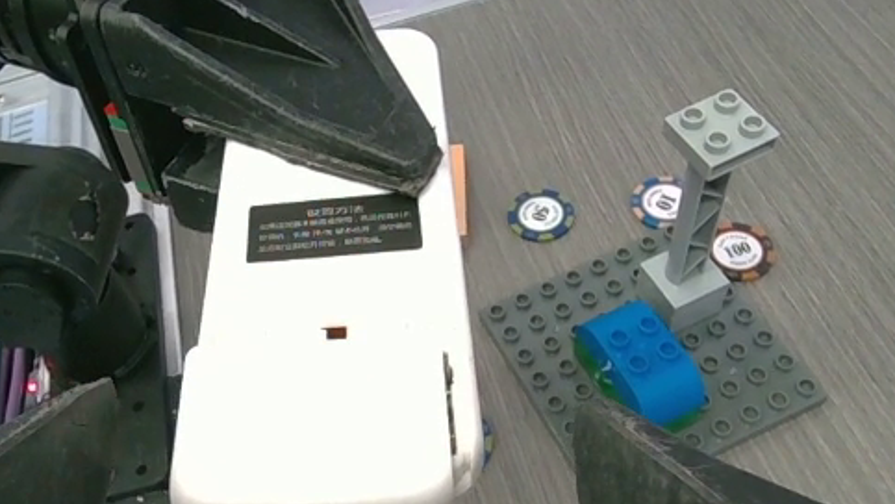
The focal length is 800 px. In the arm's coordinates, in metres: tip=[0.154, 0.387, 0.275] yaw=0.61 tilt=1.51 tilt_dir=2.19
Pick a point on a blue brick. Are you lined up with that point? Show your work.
Blue brick: at (632, 352)
Going straight down, the gripper lands at: (339, 408)
Error right in the picture ≈ 0.100 m
Error up in the picture ≈ 0.133 m
Picture right, in the arm's axes = (cos(yaw), sin(yaw)) = (cos(0.61), sin(0.61)) = (0.820, 0.573)
Picture up, in the arm's axes = (-sin(yaw), cos(yaw)) = (-0.573, 0.820)
Move = error right × picture right + error up × picture up = 0.100 × (0.820, 0.573) + 0.133 × (-0.573, 0.820) = (0.006, 0.166) m
Target = tip + move = (0.154, 0.387) + (0.006, 0.166) = (0.160, 0.553) m
Length of the move = √(0.006² + 0.166²) = 0.166 m
Lined up (within 0.02 m)? 0.166 ≥ 0.02, so no
